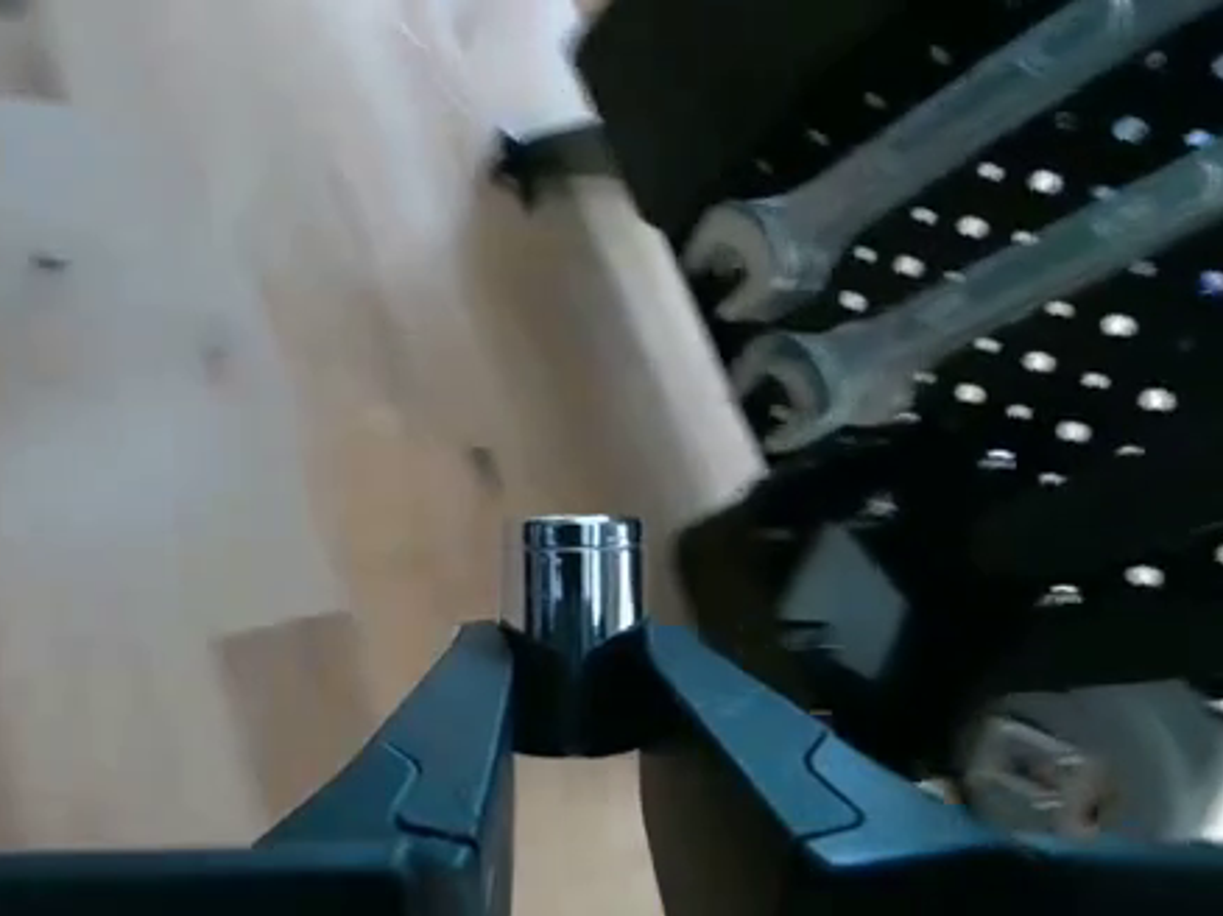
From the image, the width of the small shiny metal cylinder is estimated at 1.5 centimetres.
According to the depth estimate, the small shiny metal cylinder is 10.0 centimetres from the camera.
